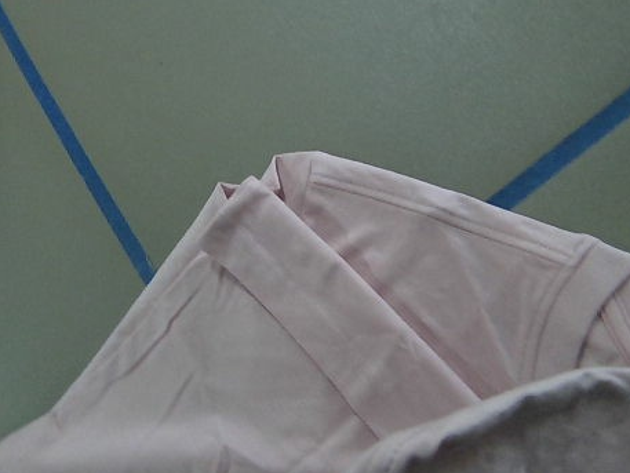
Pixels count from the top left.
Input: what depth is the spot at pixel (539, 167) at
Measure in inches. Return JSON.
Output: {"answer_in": 11}
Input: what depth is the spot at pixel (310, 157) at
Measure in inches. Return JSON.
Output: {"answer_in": 12}
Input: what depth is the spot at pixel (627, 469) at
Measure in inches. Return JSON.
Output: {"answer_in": 9}
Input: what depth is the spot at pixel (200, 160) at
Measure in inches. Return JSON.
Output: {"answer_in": 13}
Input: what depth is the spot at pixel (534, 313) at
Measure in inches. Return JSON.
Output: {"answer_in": 11}
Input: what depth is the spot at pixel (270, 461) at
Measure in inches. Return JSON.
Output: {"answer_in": 12}
